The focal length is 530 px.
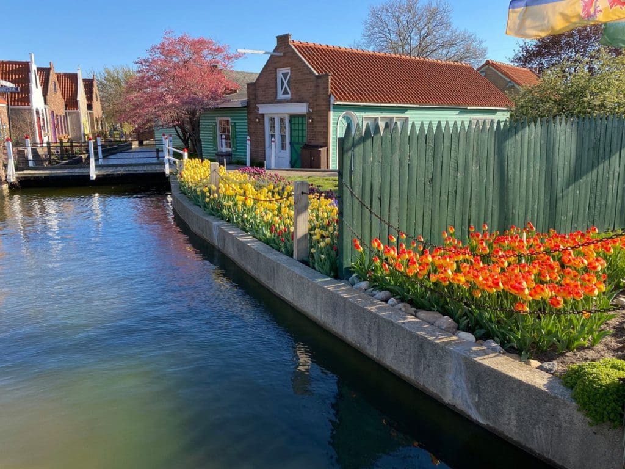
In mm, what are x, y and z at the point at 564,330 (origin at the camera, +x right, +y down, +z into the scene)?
(1909, 729, 4008)

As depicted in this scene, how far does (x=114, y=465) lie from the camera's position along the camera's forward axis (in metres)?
3.55

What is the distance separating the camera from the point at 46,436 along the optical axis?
3.87m

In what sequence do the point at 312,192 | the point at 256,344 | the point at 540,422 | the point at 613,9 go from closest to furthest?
1. the point at 540,422
2. the point at 613,9
3. the point at 256,344
4. the point at 312,192

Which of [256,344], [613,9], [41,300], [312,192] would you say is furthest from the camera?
[312,192]

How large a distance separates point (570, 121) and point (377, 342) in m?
4.49

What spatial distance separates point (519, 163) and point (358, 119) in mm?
13963

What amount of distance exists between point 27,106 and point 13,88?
5379 mm

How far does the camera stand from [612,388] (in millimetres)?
3045

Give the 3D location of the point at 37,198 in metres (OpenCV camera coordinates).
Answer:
(-8.70, -1.15, 16.73)

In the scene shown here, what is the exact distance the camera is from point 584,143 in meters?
7.37

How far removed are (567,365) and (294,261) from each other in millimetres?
3543

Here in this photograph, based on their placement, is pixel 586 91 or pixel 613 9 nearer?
pixel 613 9

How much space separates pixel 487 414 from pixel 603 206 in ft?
17.5

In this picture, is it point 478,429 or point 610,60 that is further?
point 610,60

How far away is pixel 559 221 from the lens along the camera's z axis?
7242 mm

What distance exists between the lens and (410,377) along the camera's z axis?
4438 millimetres

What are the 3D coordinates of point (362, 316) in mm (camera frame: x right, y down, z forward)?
(463, 758, 4918)

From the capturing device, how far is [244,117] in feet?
80.7

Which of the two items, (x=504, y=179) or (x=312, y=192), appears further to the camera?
(x=312, y=192)

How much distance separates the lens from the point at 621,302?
4984mm

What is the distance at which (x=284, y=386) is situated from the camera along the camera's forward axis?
464 cm

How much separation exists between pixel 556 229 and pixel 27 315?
6894mm
